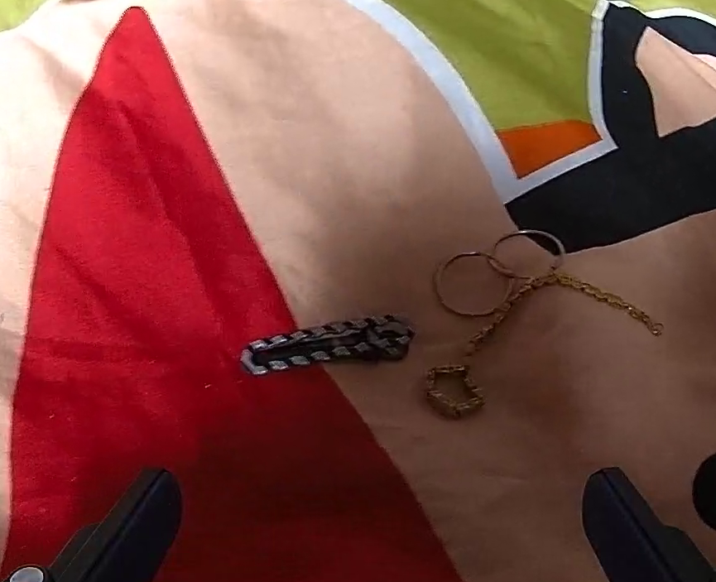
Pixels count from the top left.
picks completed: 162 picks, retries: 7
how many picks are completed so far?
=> 162 picks are completed.
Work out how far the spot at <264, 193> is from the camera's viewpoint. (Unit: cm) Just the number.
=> 19.0
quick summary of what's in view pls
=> A black and silver hair clip, two thin hoops and a gold-coloured chain-like piece lie on a colourful printed cloth, with dark gripper fingers at the bottom edge.
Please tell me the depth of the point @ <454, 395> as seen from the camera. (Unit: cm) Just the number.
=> 16.2
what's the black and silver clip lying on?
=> It's lying on the colourful printed fabric, partly over the red shape.
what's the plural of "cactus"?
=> Cacti or cactuses
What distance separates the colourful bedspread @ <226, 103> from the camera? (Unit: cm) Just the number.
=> 19.6
